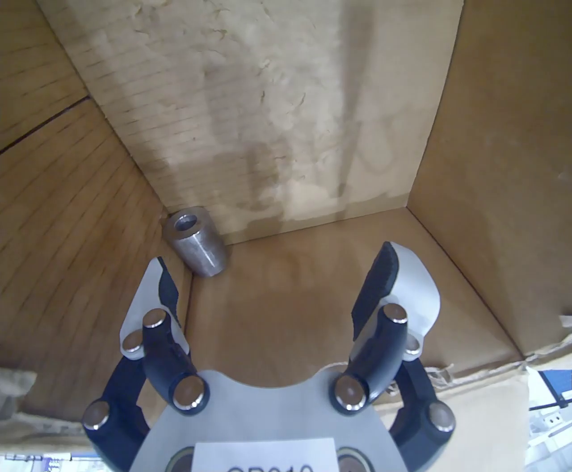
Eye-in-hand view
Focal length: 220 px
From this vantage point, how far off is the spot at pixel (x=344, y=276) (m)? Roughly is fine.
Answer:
Approximately 0.19 m
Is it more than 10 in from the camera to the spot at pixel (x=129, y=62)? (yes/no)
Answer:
No
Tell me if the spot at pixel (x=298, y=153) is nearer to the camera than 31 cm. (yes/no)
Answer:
Yes
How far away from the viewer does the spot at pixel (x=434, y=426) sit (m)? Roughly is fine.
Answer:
Approximately 0.06 m
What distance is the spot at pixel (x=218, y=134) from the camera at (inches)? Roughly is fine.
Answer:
Approximately 6 in
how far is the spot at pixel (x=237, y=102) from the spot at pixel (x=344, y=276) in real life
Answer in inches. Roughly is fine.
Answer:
Approximately 6 in
